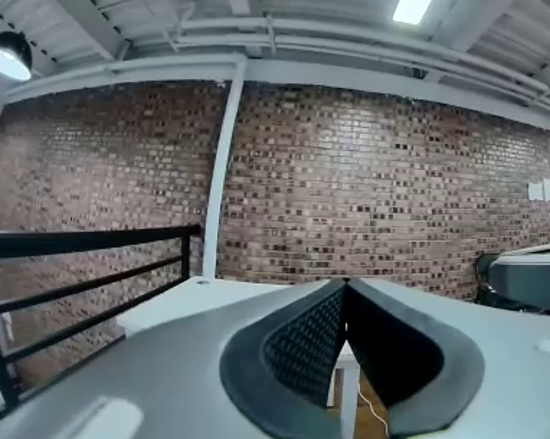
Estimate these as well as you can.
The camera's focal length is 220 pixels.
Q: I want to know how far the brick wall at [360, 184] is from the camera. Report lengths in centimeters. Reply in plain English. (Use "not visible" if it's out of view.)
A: The scene depth at the brick wall at [360, 184] is 174 cm.
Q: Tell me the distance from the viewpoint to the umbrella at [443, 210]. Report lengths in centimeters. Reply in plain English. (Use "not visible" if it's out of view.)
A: not visible
